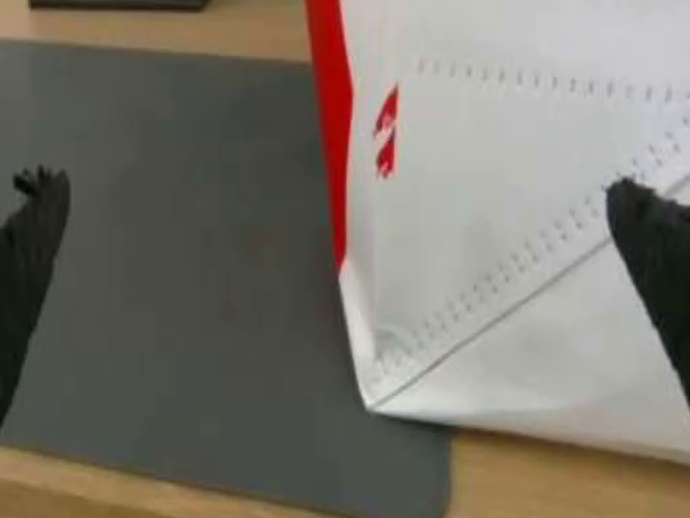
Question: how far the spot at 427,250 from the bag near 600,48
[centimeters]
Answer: Estimated: 7.0 centimeters.

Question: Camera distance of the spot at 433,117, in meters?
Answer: The depth is 0.209 meters.

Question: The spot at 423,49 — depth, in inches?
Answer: I'd say 8.0 inches.

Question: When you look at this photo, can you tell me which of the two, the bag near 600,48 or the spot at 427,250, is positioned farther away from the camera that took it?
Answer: I think the spot at 427,250.

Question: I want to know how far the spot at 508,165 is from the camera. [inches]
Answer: Depth: 8.1 inches.

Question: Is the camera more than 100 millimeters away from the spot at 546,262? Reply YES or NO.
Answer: YES

